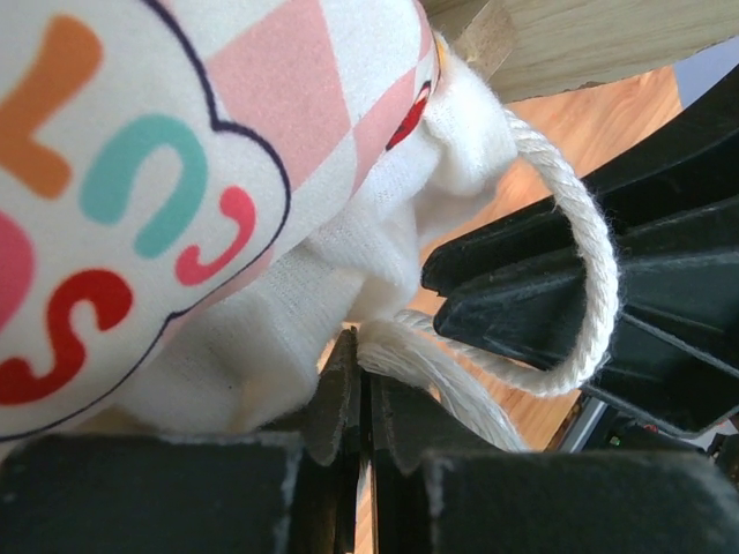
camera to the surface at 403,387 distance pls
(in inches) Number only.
3.9
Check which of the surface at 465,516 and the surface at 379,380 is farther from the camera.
surface at 379,380
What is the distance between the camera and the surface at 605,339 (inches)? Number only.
4.3
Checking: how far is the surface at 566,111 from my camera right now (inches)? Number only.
13.2
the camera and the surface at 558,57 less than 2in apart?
no
